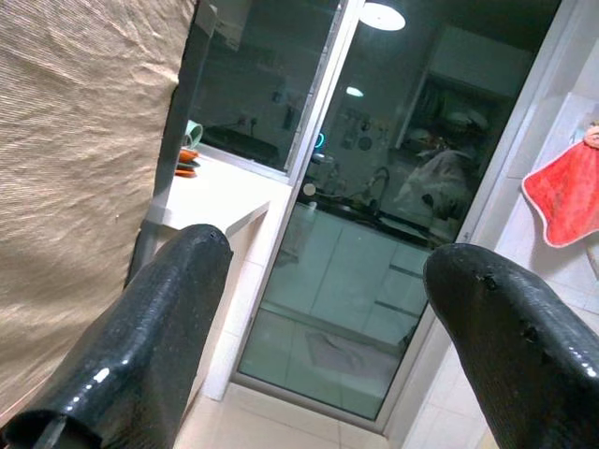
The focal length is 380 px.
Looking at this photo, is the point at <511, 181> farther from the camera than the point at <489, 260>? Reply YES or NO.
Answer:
YES
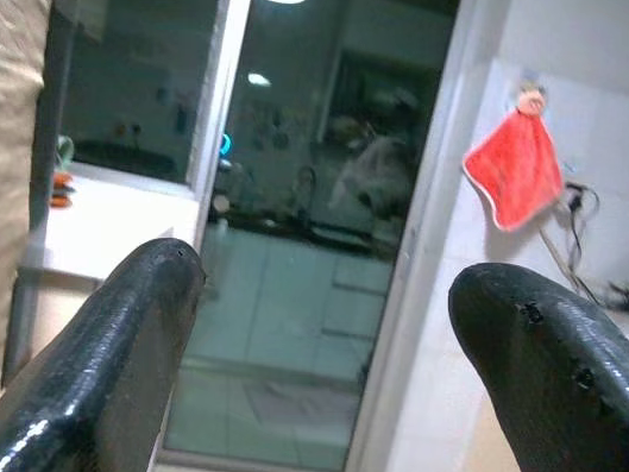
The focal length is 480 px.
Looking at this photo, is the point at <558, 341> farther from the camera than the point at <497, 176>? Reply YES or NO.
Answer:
NO
